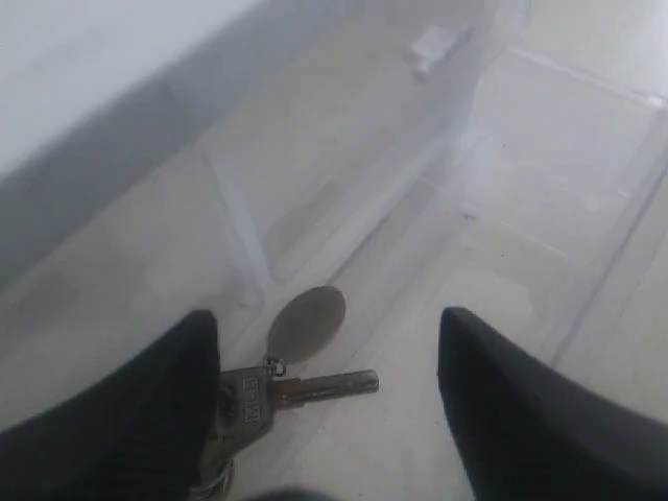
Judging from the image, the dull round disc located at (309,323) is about 56 millimetres long.
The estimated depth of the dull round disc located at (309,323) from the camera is 312 millimetres.
